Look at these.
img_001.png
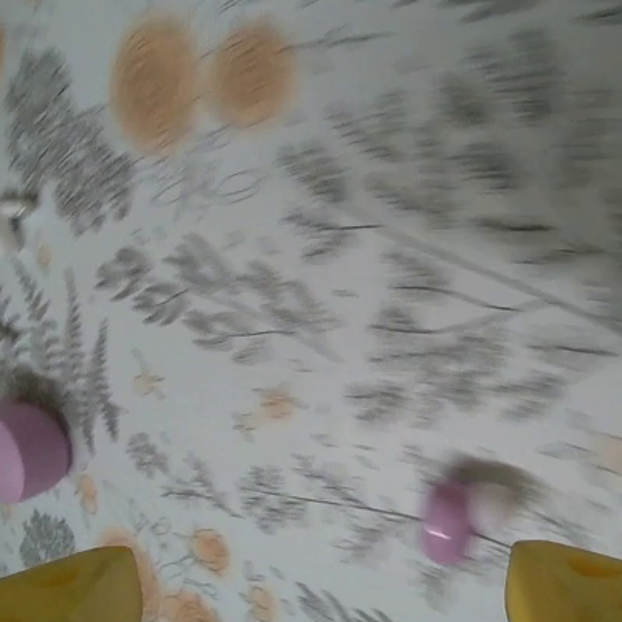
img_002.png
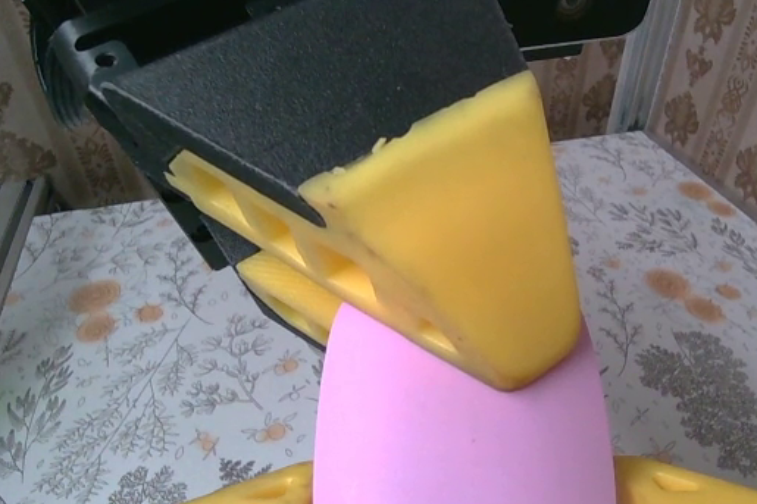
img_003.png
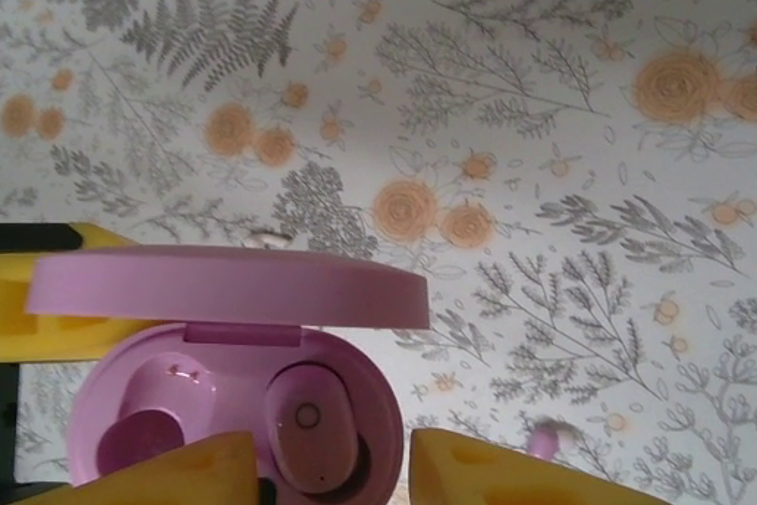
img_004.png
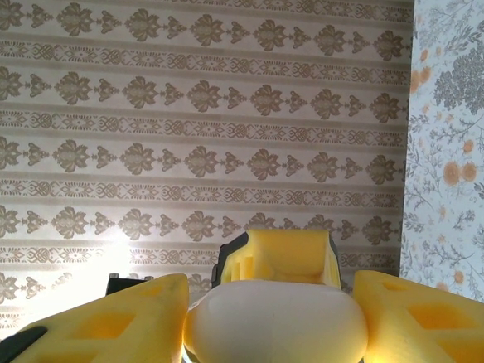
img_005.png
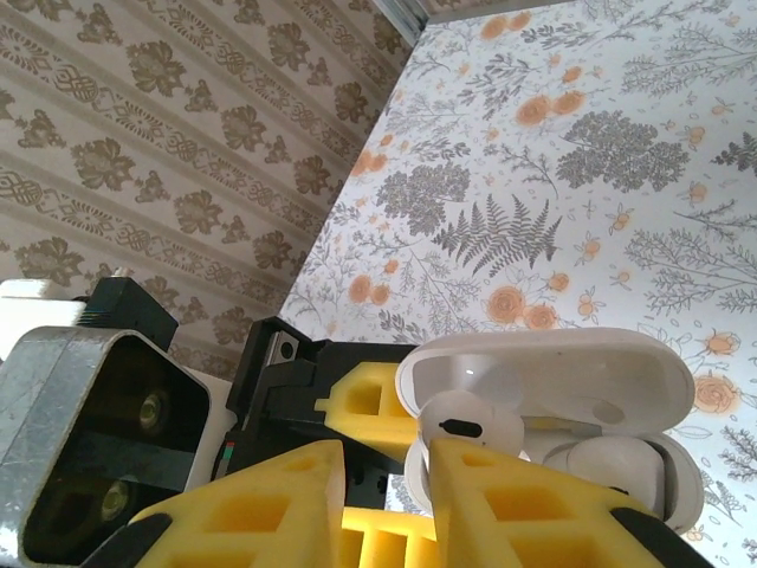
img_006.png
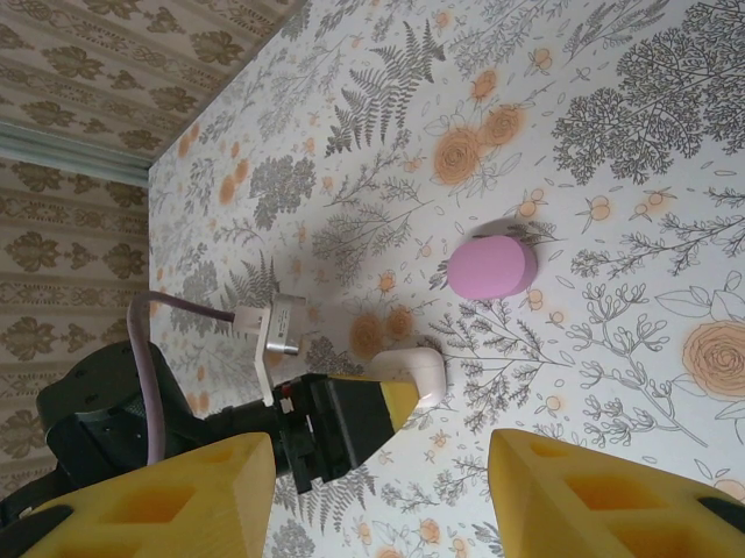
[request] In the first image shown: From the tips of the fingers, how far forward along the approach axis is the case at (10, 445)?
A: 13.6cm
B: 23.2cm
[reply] A: 13.6cm
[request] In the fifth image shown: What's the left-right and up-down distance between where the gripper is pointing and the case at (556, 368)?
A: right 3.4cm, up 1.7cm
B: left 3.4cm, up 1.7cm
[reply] A: right 3.4cm, up 1.7cm
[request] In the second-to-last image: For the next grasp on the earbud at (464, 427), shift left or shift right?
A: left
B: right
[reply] B: right
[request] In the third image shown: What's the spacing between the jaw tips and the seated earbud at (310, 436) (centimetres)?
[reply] 0.6cm
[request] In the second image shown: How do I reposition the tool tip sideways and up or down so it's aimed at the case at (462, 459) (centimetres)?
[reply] left 0.2cm, up 1.9cm
